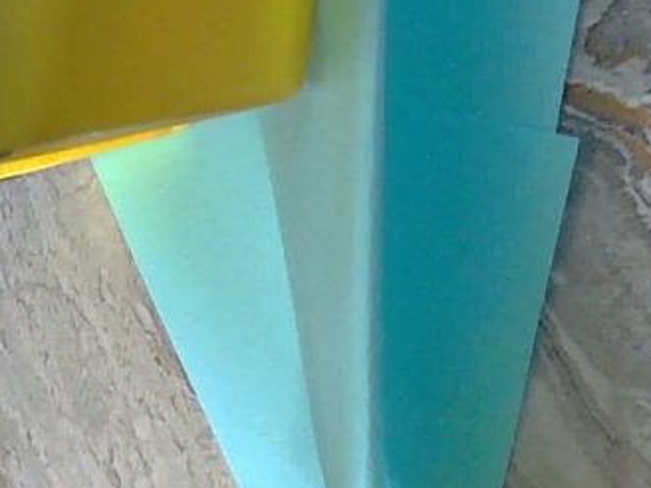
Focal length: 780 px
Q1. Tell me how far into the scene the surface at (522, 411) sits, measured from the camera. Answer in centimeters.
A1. I'd estimate 8.8 centimeters.

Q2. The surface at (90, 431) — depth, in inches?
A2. Close to 5.5 inches.

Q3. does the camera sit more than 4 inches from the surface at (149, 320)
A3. yes

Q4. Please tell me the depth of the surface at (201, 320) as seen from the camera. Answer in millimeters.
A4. Looks like 120 millimeters.

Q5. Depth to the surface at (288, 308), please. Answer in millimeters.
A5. The camera is 108 millimeters from the surface at (288, 308).

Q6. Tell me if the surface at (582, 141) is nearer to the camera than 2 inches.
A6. no

